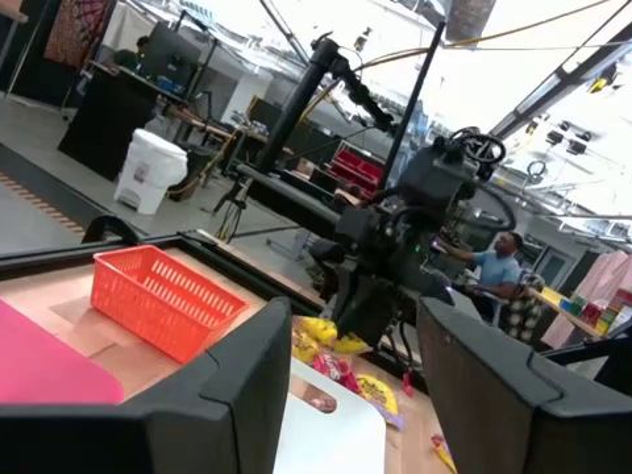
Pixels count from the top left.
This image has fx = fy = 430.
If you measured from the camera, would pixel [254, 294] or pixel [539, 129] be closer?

Pixel [254, 294] is nearer.

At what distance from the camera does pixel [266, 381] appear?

I'd estimate 0.08 meters.

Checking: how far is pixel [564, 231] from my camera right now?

The depth is 4.39 meters.

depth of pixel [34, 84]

Depth: 4.79 meters.

